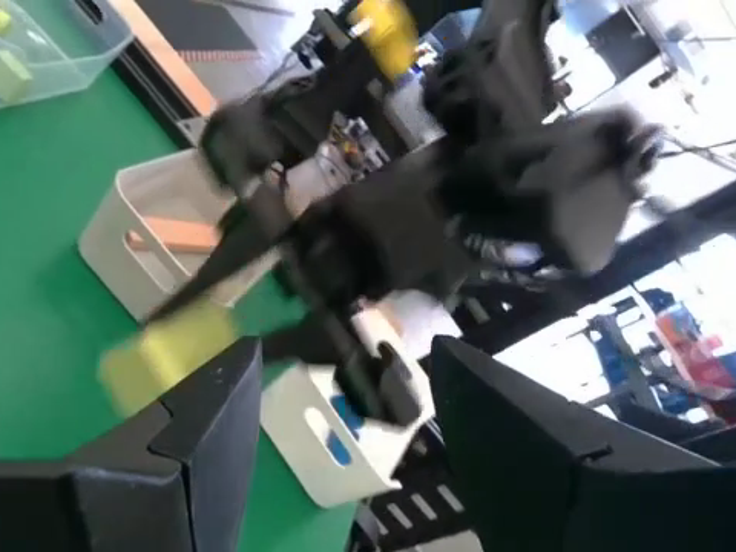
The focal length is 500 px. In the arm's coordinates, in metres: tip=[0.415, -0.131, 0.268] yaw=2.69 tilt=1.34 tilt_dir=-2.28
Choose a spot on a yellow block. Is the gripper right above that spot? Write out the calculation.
Yellow block: at (151, 362)
Where the gripper would land: below the picture
Error right in the picture: about 0.008 m
Error up in the picture: about 0.074 m
Picture right, in the arm's axes = (cos(yaw), sin(yaw)) = (cos(2.69), sin(2.69)) = (-0.900, 0.436)
Picture up, in the arm's axes = (-sin(yaw), cos(yaw)) = (-0.436, -0.900)
Move = error right * picture right + error up * picture up = 0.008 * (-0.900, 0.436) + 0.074 * (-0.436, -0.900) = (-0.039, -0.063) m
Target = tip + move = (0.415, -0.131) + (-0.039, -0.063) = (0.376, -0.194) m
Distance to move = sqrt((-0.039)^2 + (-0.063)^2) = 0.074 m
Lined up (within 0.02 m)? 0.074 >= 0.02, so no
